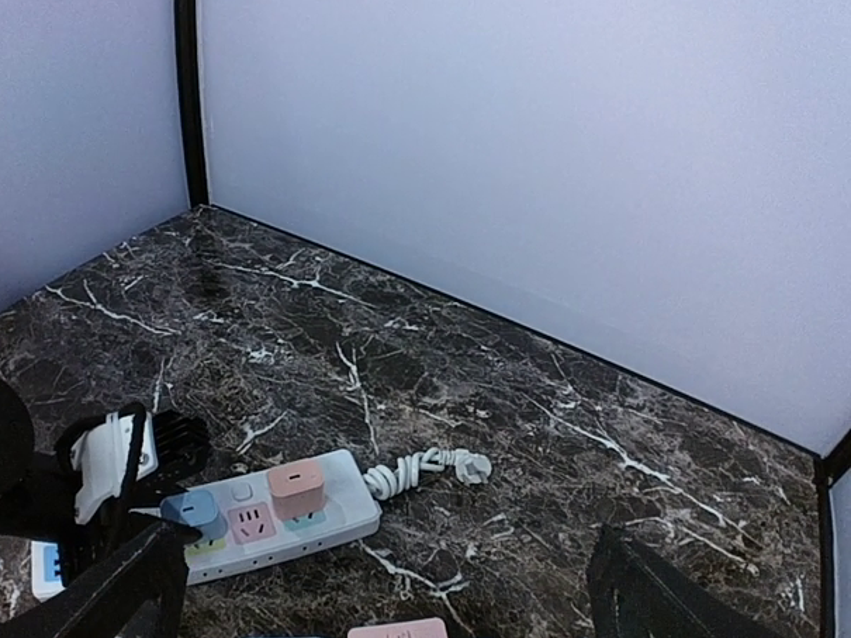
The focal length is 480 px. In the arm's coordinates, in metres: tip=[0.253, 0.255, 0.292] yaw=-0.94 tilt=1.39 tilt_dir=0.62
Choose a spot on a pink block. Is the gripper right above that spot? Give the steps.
Pink block: at (296, 482)
Going straight down, the gripper lands: below the image
Gap right in the image ≈ -0.054 m
Gap up in the image ≈ 0.157 m
Image right, in the arm's axes = (cos(yaw), sin(yaw)) = (cos(-0.94), sin(-0.94)) = (0.590, -0.808)
Image up, in the arm's axes = (-sin(yaw), cos(yaw)) = (0.808, 0.590)
Move = gap right × image right + gap up × image up = -0.054 × (0.590, -0.808) + 0.157 × (0.808, 0.590) = (0.095, 0.136) m
Target = tip + move = (0.253, 0.255) + (0.095, 0.136) = (0.348, 0.391) m
Length of the move = √(0.095² + 0.136²) = 0.166 m
Lined up (within 0.02 m)? 0.166 ≥ 0.02, so no
